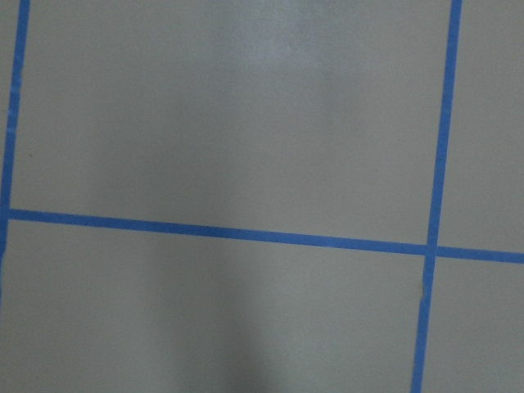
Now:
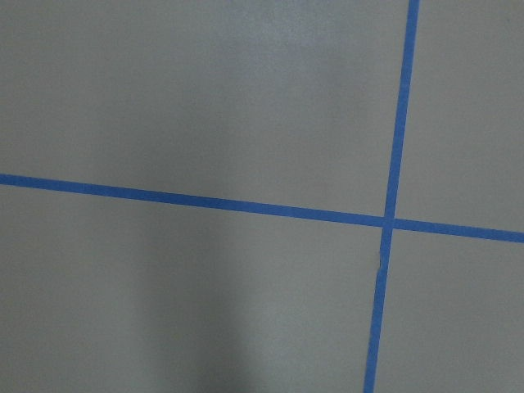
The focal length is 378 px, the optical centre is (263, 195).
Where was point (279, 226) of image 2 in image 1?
[320, 256]
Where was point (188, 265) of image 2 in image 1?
[230, 297]
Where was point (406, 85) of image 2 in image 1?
[447, 111]
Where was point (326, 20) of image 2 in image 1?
[364, 46]
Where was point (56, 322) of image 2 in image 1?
[99, 356]
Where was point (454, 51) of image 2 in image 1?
[496, 75]
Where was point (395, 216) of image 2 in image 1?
[439, 244]
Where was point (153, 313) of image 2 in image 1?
[196, 346]
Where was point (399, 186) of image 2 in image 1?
[441, 213]
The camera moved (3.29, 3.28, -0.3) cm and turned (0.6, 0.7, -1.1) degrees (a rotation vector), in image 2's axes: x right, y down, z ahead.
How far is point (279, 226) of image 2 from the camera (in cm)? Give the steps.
Same point in image 1: (320, 256)
Lens distortion: small
Without the rotation = (320, 256) rotated by (-0.6, -0.7, 1.1) degrees = (314, 261)
Disparity in x = 314 − 279 = 35 px
Pixels from centre = 314 − 263 = 51 px
Depth = (focal length × move right − pixels from centre × move ahead) ÷ disparity = (378 × 3.29 − 51 × (-0.3)) ÷ 35 = (1243.62 − (-15.3)) ÷ 35 = 1258.92 ÷ 35 = 36.0 cm
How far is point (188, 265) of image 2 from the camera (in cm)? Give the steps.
Same point in image 1: (230, 297)
Lens distortion: small
Without the rotation = (230, 297) rotated by (-0.6, -0.7, 1.1) degrees = (223, 301)
Disparity in y = 301 − 265 = 36 px
Pixels from centre = 301 − 195 = 106 px
Depth = (focal length × move down − pixels from centre × move ahead) ÷ disparity = (378 × 3.28 − 106 × (-0.3)) ÷ 36 = (1239.84 − (-31.8)) ÷ 36 = 1271.64 ÷ 36 = 35.3 cm
